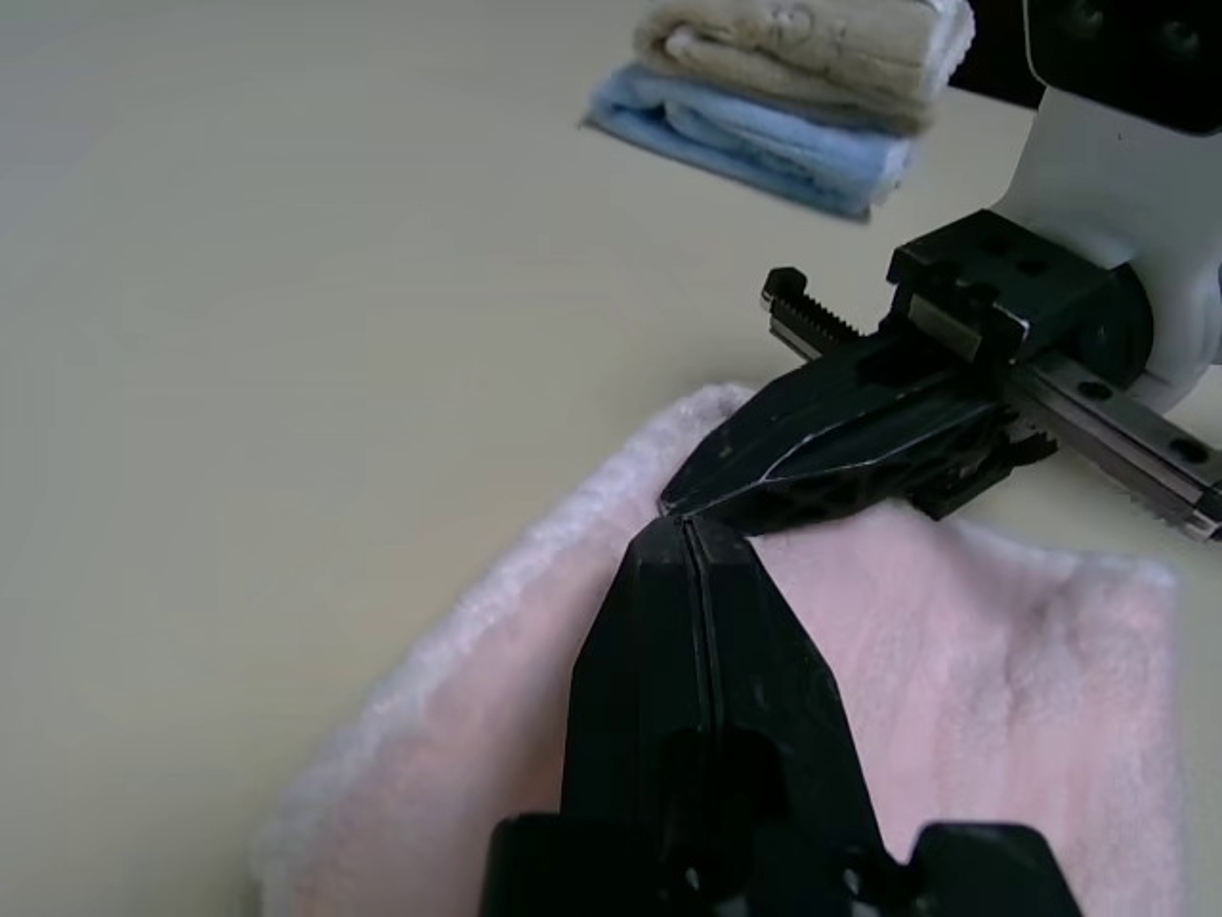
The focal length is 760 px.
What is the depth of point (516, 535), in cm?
21.1
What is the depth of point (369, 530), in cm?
20.6
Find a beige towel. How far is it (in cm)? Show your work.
Position in the image: (860, 62)
Endpoints: (648, 66), (957, 66)
Size in the image = 957 - 648 = 309 px
Actual size ≈ 15.8 cm
Depth = focal length · actual size / size in the image = 760 · 15.8 / 309 = 38.9 cm
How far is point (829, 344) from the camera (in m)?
0.204
